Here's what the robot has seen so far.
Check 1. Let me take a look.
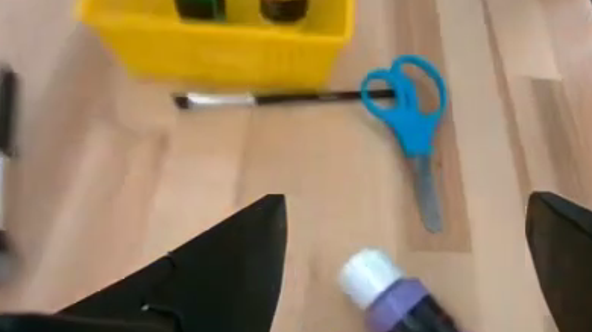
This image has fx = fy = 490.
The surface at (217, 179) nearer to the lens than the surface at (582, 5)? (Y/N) Y
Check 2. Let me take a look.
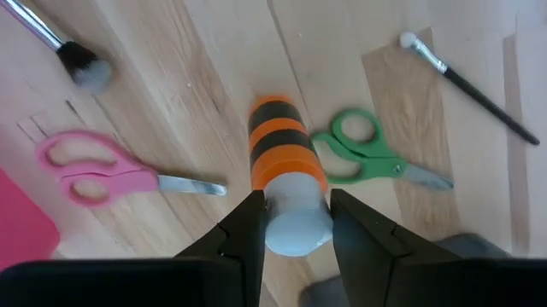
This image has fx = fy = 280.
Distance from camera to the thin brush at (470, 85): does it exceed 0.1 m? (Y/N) Y
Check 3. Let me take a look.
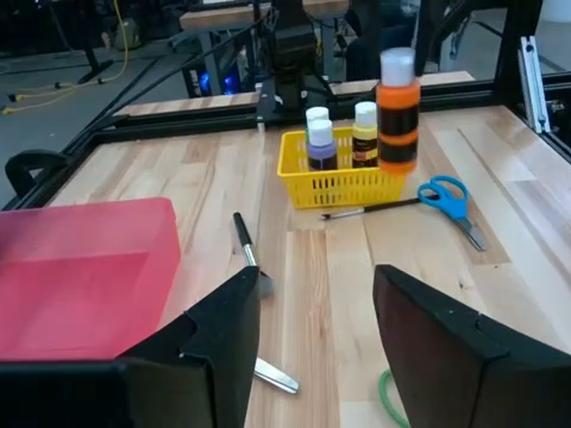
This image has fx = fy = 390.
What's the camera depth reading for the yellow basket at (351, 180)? 0.440 m
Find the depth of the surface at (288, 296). 0.370 m
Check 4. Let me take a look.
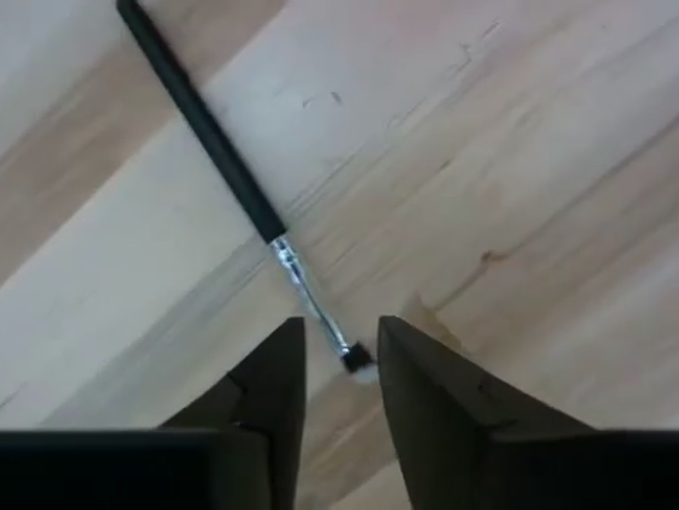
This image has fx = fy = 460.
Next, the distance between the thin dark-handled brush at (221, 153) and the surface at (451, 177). 0.070 m
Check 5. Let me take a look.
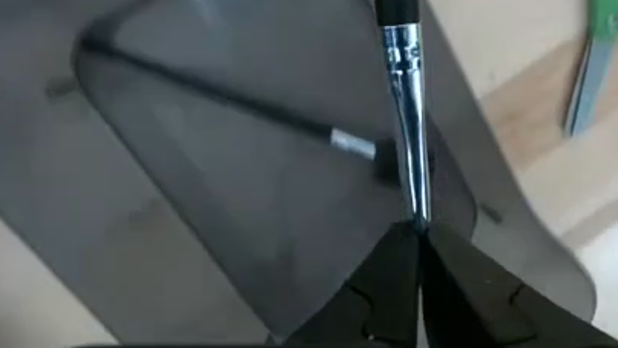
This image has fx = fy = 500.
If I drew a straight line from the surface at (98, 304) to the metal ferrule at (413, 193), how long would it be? 0.195 m
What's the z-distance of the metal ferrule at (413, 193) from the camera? 0.096 m
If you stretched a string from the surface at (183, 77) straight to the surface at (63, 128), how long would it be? 0.052 m
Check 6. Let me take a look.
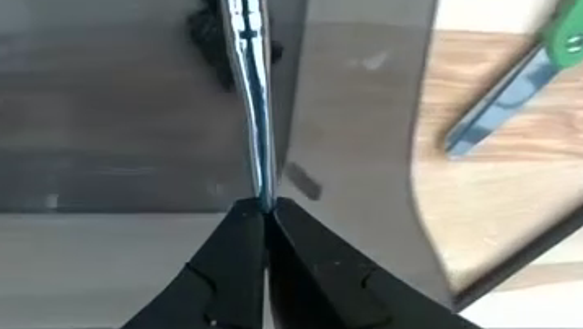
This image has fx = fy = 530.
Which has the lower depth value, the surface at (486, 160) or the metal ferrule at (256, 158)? the metal ferrule at (256, 158)
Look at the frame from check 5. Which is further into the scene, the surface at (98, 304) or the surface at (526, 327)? the surface at (98, 304)
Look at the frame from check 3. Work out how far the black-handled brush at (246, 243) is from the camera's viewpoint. 0.425 m
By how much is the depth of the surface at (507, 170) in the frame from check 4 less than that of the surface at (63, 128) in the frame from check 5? 0.075 m
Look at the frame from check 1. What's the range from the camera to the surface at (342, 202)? 0.286 m
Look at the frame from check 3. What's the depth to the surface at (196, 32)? 1.878 m
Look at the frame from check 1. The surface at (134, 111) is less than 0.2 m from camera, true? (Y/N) N
